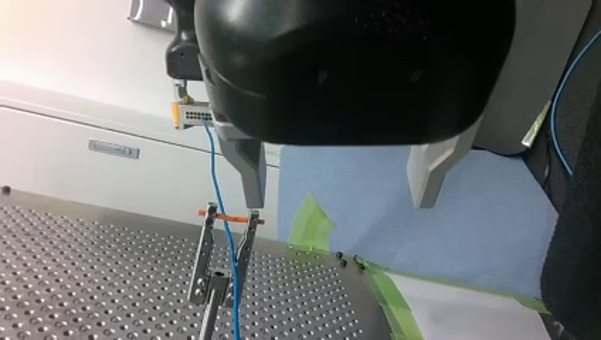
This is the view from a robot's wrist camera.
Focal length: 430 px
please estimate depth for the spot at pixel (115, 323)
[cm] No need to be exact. 39 cm
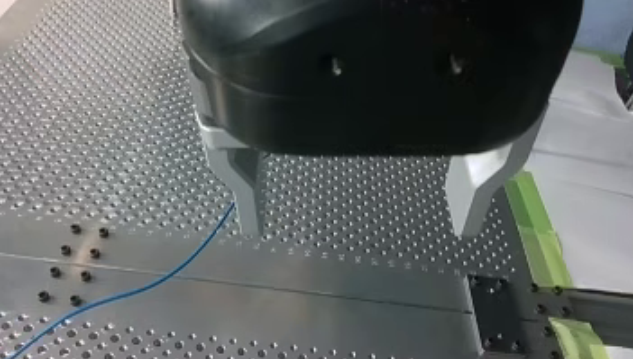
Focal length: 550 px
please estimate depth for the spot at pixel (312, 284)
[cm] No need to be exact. 60 cm
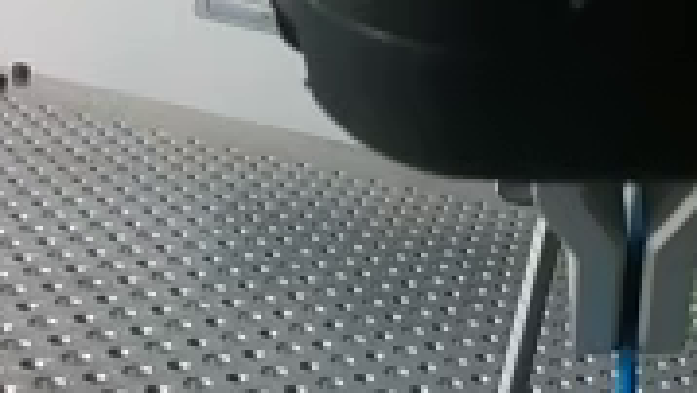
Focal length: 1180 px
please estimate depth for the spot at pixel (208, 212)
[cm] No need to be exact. 56 cm
